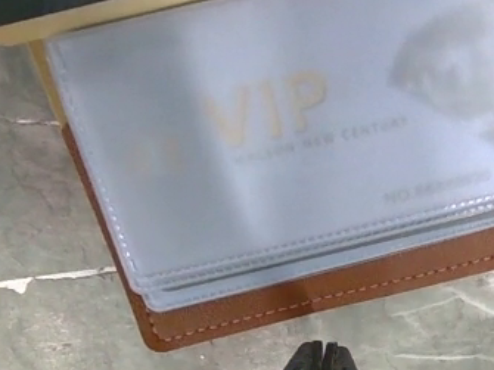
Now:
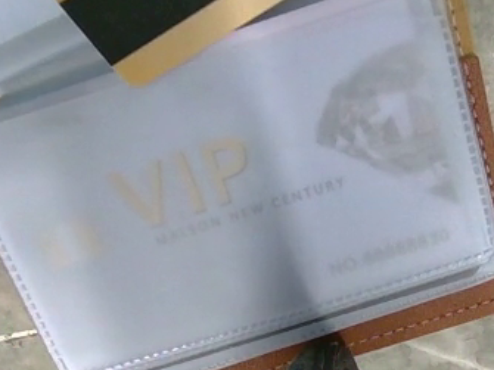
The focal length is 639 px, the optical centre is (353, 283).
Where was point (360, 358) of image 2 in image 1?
[416, 305]
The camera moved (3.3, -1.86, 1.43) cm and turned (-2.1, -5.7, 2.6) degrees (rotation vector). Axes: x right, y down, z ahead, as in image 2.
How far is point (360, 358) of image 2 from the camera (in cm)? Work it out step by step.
Match in image 1: (416, 305)
Lens distortion: small
Without the rotation = (416, 305) rotated by (2.1, 5.7, -2.6) degrees = (481, 277)
Parallax in x = 481 - 360 = 121 px
Pixels from centre = 481 - 353 = 128 px
Depth = (focal length · move right - pixels from centre · move ahead) / parallax = (639 · 3.3 - 128 · 1.43) / 121 = (2108.7 - 183.04) / 121 = 1925.66 / 121 = 15.9 cm
